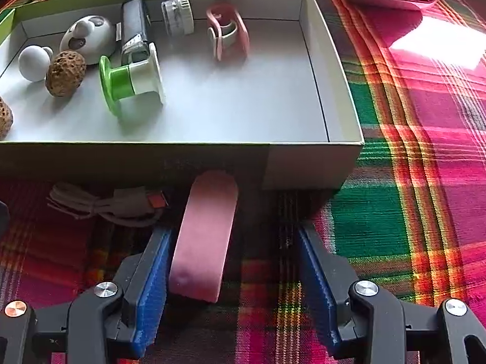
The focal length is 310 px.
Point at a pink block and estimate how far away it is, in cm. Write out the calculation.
Pixel: (204, 242)
Opposite edges: (179, 230), (229, 239)
Span in pixels = √((229 - 179)² + (239 - 230)²) = 51 px
Real span ≈ 1.7 cm
Distance = focal length · real span / span in pixels = 310 · 1.7 / 51 = 10.3 cm
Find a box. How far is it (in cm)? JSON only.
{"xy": [143, 160], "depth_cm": 11.9}
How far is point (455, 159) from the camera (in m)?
0.147
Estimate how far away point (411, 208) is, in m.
0.132
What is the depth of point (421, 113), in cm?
17.0
